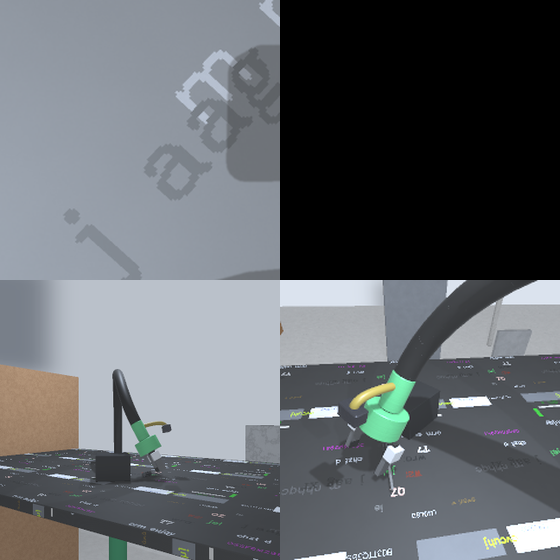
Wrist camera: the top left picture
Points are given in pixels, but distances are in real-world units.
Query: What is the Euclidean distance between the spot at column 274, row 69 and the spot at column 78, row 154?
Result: 5.7 centimetres.
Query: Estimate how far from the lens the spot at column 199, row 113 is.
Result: 15.6 centimetres.
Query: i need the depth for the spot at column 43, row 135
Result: 15.2 centimetres.
